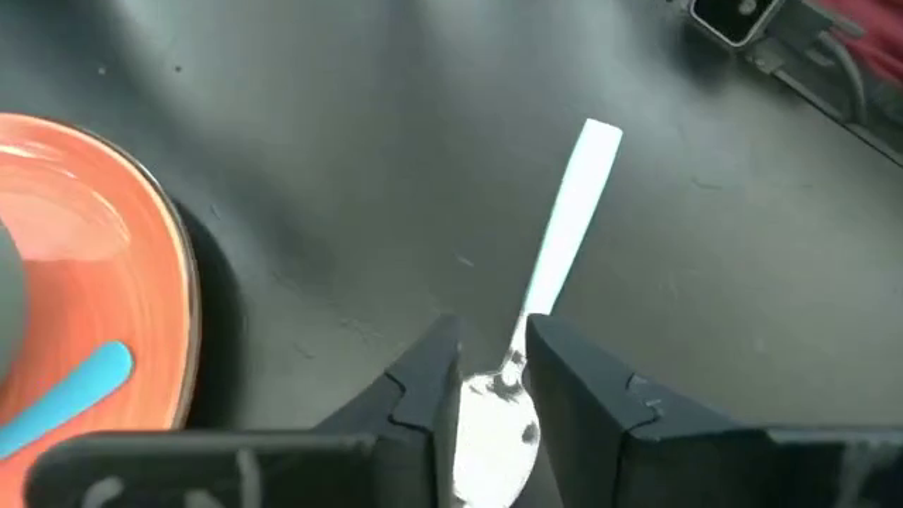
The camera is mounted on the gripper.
How far is the teal-handled utensil at (102, 373) from the end effector fingertips (millimeters)?
169
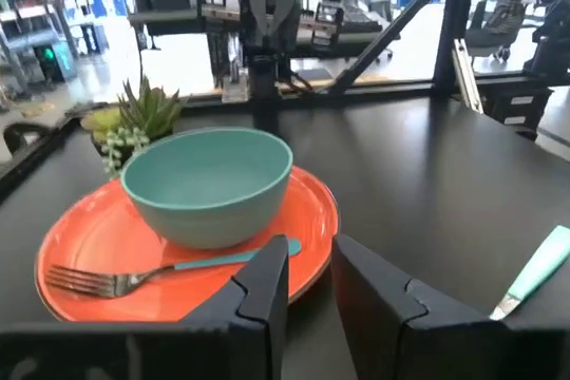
How far is the teal handle at (554, 249) from the end effector fingertips (millimeters)?
291
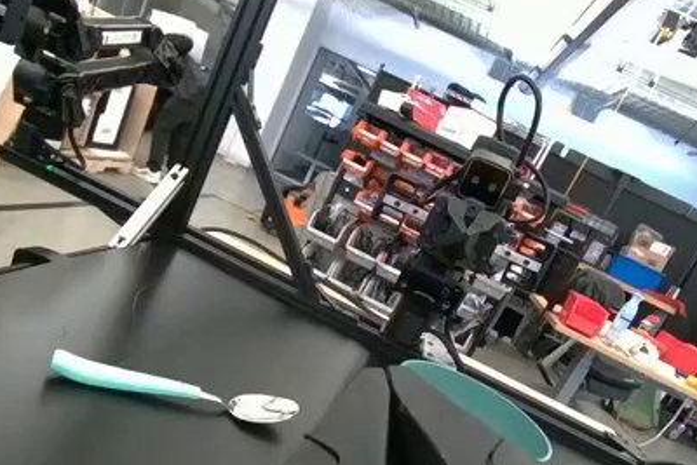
How far is the light blue handle at (75, 368) from the end effector fingertips (millimeters)?
349
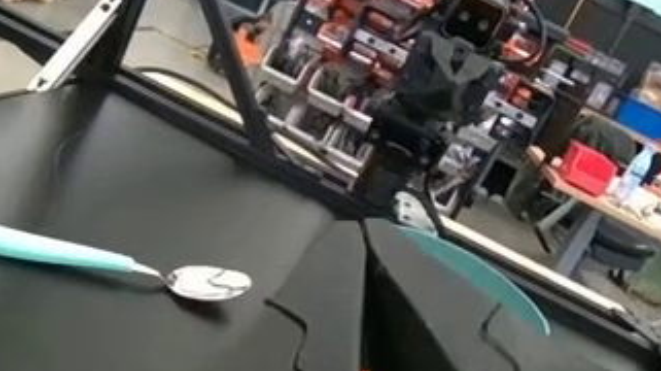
How far is the light blue handle at (5, 242) from the end effector fingertips (millimeters)?
352
